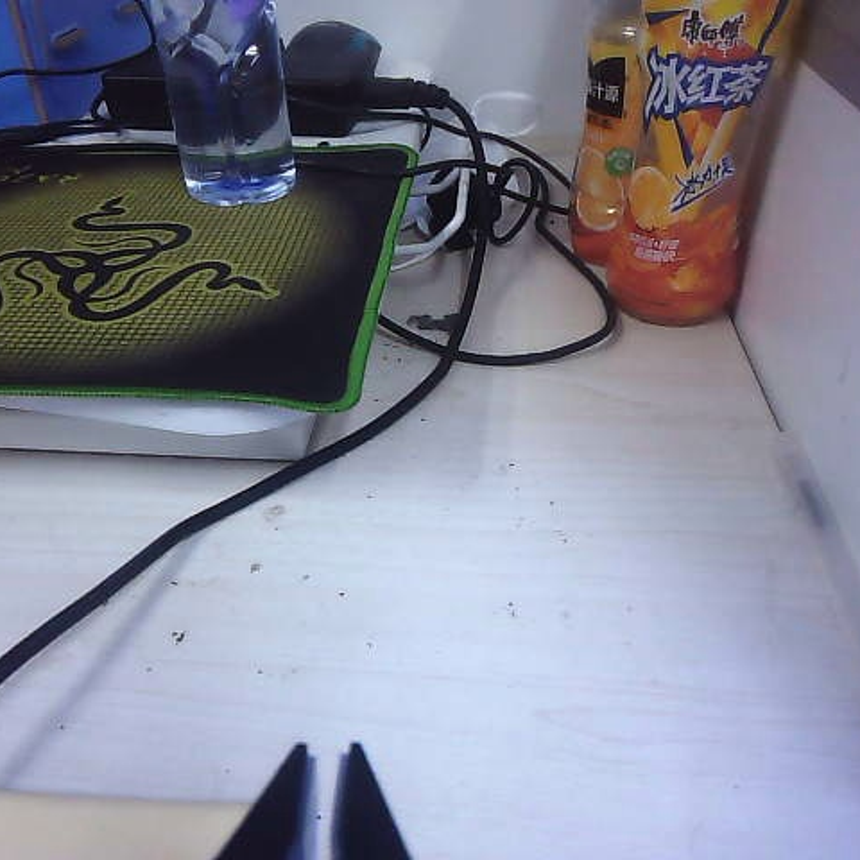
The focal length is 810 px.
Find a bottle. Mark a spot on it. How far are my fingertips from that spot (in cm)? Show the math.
Where the fingertips would meet: pixel (326, 744), depth ≈ 9.6 cm
Bottle: pixel (233, 108), depth ≈ 38.1 cm
Forward = object depth - fingertip depth = 38.1 - 9.6 = 28.5 cm
Right of the fingertips ≈ -7.0 cm
Down from the fingertips ≈ -18.6 cm
Total distance = √(forward² + right² + down²) = √(28.5² + (-7.0)² + (-18.6)²) = 34.7 cm
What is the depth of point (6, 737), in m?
0.250
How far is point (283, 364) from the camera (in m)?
0.295
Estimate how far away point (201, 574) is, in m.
0.301
